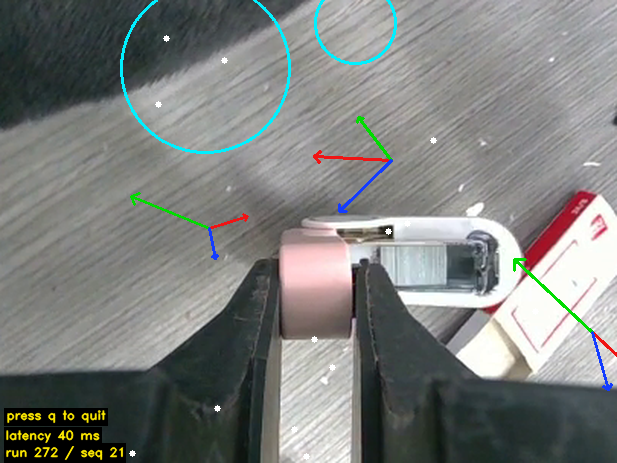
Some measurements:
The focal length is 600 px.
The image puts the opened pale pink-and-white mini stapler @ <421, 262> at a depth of 17 centimeters.
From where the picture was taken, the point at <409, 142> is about 21 centimeters away.
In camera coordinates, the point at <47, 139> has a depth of 16 centimeters.
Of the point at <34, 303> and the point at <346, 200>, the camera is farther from the point at <346, 200>.
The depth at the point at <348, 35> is 19 centimeters.
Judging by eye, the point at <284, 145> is 19 centimeters from the camera.
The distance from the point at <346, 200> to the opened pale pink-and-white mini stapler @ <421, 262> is 4 centimeters.
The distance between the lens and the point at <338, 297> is 13 centimeters.
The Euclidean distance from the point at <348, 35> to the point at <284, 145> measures 4 centimeters.
